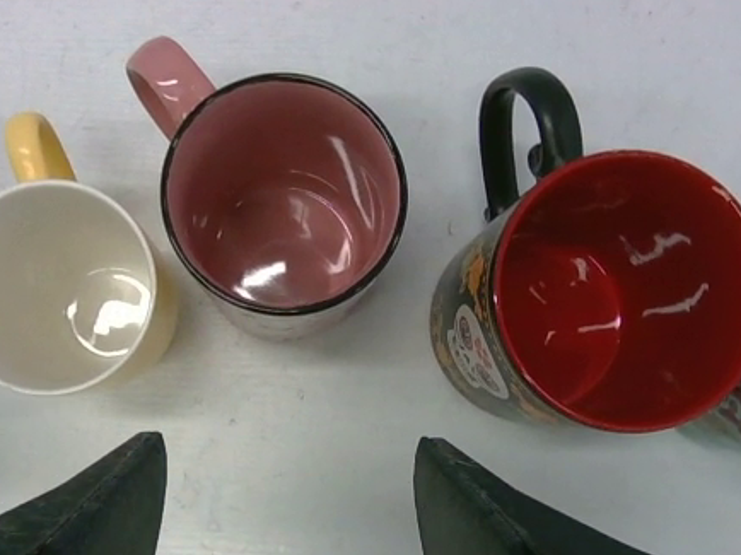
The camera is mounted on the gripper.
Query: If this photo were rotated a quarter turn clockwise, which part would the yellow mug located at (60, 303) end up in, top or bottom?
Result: Top.
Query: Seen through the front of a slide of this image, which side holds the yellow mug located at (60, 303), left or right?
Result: Left.
